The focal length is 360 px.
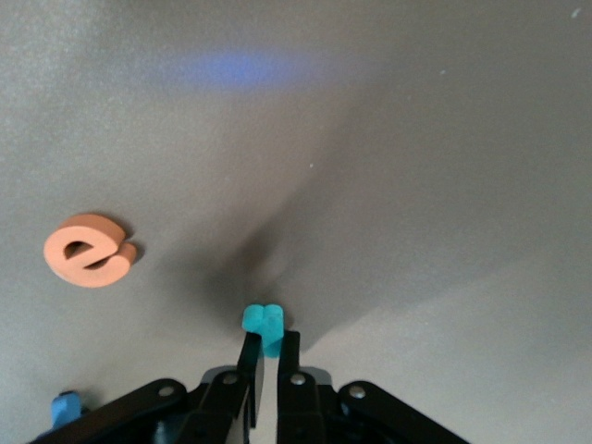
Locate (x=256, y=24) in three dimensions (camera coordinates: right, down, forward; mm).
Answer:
(-11, -55, 98)

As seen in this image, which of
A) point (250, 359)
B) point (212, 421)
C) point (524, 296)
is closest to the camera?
point (212, 421)

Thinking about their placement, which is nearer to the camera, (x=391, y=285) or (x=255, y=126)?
(x=255, y=126)

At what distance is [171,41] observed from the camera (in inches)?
3.86

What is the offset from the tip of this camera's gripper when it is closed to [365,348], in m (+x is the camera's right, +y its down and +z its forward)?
(0.043, 0.000, 0.006)

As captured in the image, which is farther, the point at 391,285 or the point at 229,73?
the point at 391,285

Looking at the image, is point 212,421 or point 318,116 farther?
point 318,116

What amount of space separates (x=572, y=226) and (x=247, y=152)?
0.135m

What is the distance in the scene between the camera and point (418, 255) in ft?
0.477

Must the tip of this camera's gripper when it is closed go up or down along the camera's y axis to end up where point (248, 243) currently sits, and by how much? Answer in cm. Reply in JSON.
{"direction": "up", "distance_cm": 5.2}

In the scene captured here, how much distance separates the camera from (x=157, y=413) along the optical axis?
10.1 cm

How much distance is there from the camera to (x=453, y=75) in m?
0.111

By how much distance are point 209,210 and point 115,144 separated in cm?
3.6

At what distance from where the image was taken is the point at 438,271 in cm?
15.1

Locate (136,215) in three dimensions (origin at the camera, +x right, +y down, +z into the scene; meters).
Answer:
(-0.056, -0.003, 0.123)

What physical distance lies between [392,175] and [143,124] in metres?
0.083

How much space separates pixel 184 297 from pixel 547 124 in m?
0.148

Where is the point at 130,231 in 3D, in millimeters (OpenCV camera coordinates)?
(-59, 3, 126)

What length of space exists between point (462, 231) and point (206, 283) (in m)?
0.103

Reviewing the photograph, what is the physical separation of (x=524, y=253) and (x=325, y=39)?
0.394 feet

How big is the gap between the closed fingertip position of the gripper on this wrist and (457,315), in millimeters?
86

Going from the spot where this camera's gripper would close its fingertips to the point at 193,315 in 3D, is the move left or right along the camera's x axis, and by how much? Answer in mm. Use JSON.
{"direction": "left", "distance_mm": 33}

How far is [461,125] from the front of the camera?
119 millimetres

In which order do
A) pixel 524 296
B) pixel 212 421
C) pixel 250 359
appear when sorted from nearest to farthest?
pixel 212 421, pixel 250 359, pixel 524 296

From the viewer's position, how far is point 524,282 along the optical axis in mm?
159

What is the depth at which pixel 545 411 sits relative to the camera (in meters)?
0.215

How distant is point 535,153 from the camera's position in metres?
0.127
